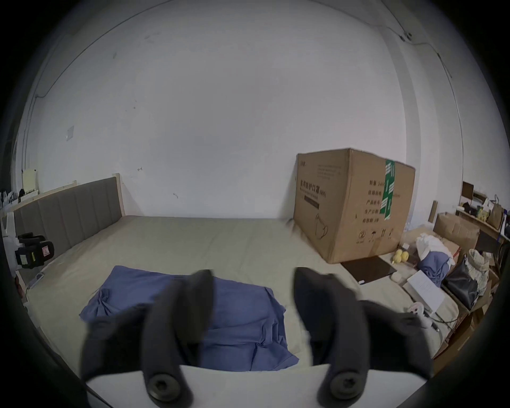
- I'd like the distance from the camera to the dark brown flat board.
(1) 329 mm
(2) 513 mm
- 2
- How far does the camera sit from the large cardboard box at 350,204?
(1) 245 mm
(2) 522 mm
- 2
